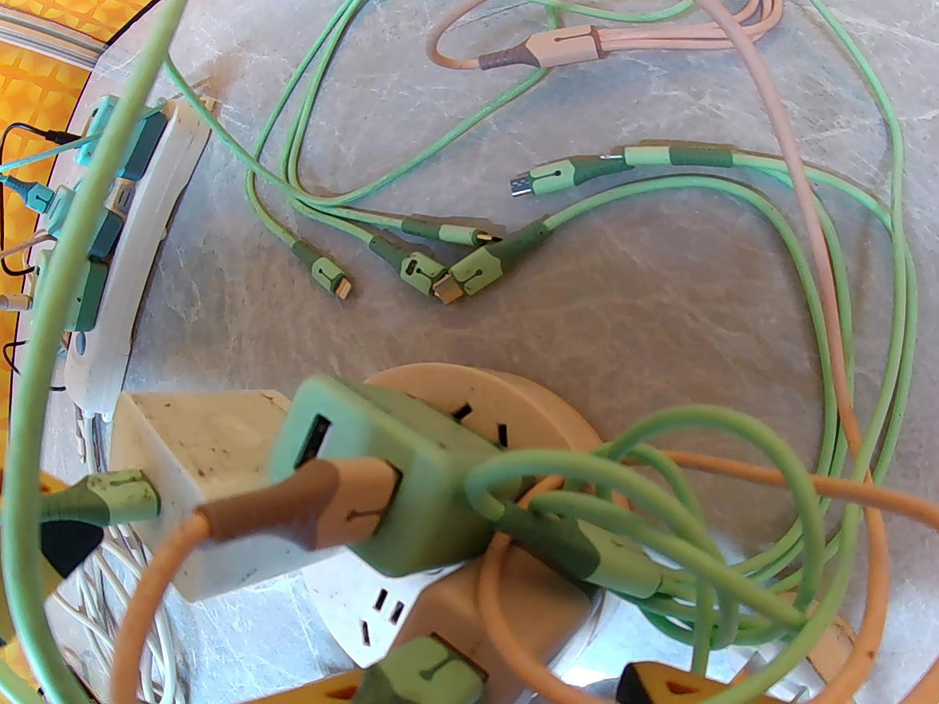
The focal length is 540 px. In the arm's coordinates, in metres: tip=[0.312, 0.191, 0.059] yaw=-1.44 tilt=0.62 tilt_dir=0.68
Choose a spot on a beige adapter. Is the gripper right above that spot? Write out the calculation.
Beige adapter: pixel (493, 637)
Spot straight below the gripper: (506, 668)
Offset right in the image ≈ 0.003 m
Offset up in the image ≈ 0.012 m
Image right, in the arm's axes = (cos(yaw), sin(yaw)) = (cos(-1.44), sin(-1.44)) = (0.130, -0.991)
Image up, in the arm's axes = (-sin(yaw), cos(yaw)) = (0.991, 0.130)
Move = offset right × image right + offset up × image up = 0.003 × (0.130, -0.991) + 0.012 × (0.991, 0.130) = (0.012, -0.001) m
New position = tip + move = (0.312, 0.191) + (0.012, -0.001) = (0.324, 0.190) m
Distance to move = √(0.012² + (-0.001)²) = 0.012 m
Lined up (within 0.02 m)? 0.012 < 0.02, so yes
